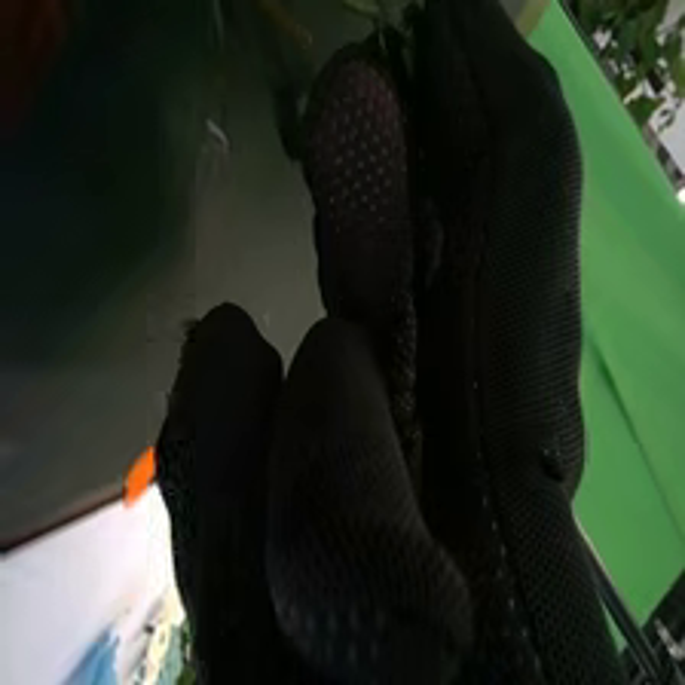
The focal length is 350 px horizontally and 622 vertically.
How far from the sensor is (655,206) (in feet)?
3.826

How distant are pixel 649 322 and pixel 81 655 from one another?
1520mm

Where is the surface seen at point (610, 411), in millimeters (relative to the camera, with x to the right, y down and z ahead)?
(915, 139, 1186)

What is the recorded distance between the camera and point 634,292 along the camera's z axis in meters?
1.160

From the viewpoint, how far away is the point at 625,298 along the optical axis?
1.162 meters

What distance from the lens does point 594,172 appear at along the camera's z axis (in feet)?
3.889

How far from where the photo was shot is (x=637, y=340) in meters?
1.153

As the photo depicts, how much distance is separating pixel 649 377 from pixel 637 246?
0.253 meters

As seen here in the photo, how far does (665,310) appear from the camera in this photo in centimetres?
114.9

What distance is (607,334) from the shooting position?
1.165 m

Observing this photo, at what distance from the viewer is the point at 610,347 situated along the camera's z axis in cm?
116.2

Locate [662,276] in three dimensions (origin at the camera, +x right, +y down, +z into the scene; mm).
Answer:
(1066, -120, 1154)

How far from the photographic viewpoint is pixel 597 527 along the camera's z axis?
45.49 inches

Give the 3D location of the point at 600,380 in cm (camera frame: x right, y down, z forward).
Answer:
(89.0, 8.0, 119.5)
